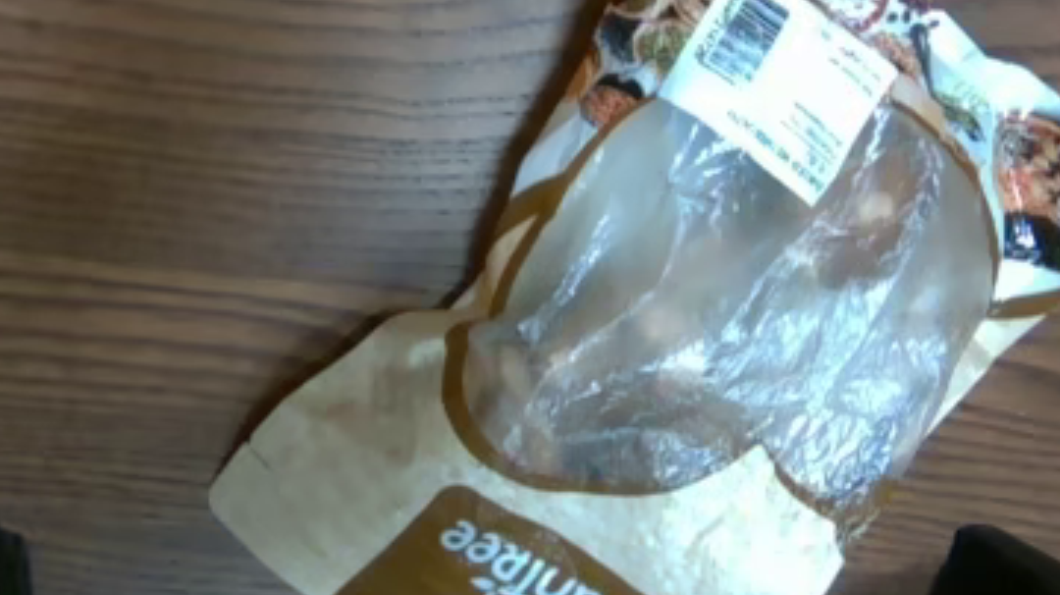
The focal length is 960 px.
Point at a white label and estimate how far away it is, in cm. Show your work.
Position in the image: (778, 78)
Endpoints: (699, 24), (856, 134)
Size in pixels = sqrt((856 - 699)**2 + (134 - 24)**2) = 192 px
True size ~ 4.4 cm
Depth = focal length * true size / size in pixels = 960 * 4.4 / 192 = 22.0 cm
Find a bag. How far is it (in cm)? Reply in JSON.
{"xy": [563, 487], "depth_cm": 22.1}
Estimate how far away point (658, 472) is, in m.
0.221
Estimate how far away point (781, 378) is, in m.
0.223
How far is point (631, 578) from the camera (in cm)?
22.7
